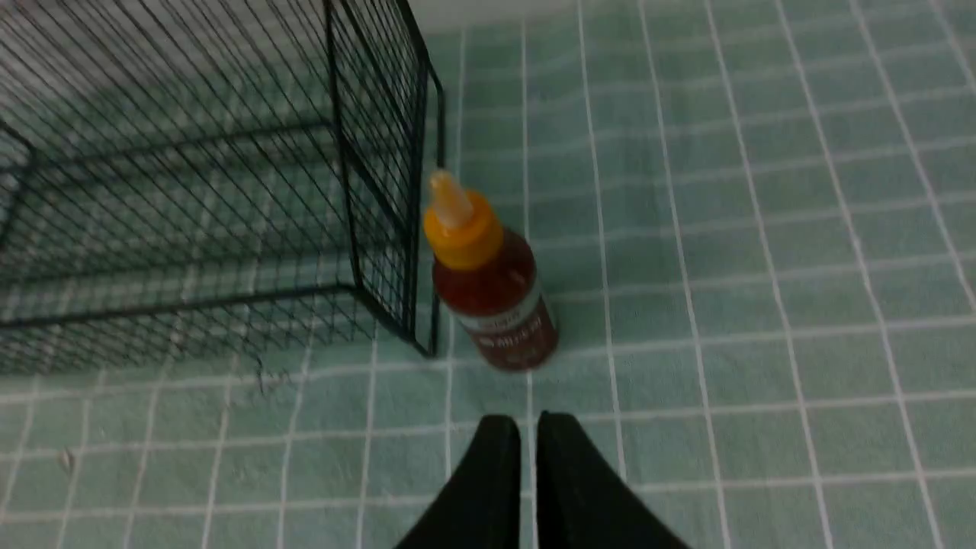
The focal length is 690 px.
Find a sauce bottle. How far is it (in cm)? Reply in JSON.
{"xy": [486, 279], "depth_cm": 31.4}
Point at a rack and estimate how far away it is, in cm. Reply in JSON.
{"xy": [211, 124], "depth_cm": 56.3}
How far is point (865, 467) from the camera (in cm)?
35.0
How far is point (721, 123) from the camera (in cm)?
46.8
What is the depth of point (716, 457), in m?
0.365
